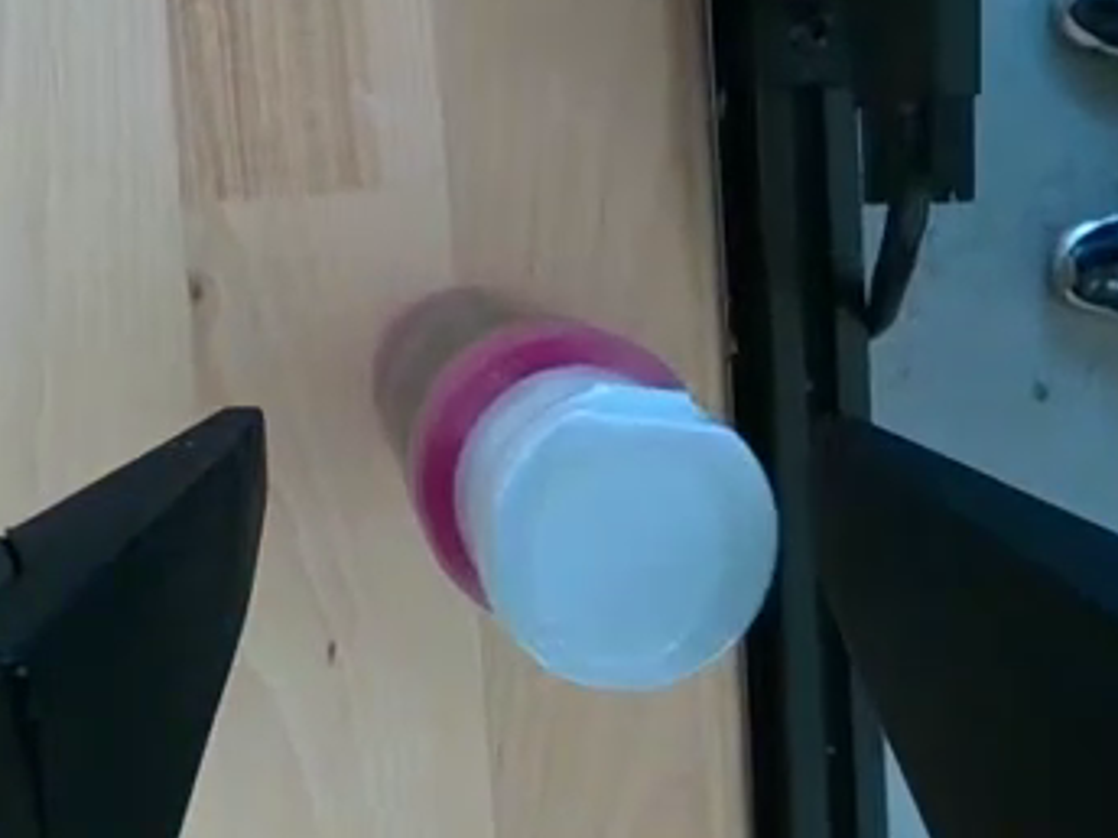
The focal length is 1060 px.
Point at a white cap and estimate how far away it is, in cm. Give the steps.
Position in the image: (615, 511)
Edges: (494, 406), (733, 644)
Size in the image = √((733 - 494)² + (644 - 406)²) = 337 px
Physical size ≈ 3.1 cm
Distance = focal length · physical size / size in the image = 1060 · 3.1 / 337 = 9.8 cm
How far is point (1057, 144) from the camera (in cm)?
109.6
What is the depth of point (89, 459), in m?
0.183
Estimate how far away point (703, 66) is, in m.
0.195
